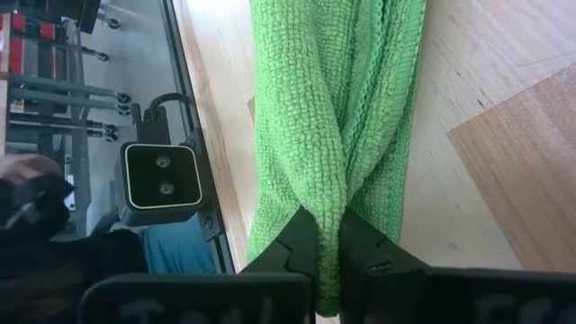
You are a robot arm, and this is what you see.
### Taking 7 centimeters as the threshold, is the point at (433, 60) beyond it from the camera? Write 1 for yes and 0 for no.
1

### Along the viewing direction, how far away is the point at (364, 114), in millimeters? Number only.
110

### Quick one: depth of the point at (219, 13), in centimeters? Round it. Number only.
24

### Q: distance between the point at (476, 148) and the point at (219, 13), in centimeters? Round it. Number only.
22

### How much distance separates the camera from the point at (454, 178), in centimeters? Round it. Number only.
11

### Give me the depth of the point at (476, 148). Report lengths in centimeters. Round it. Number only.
10

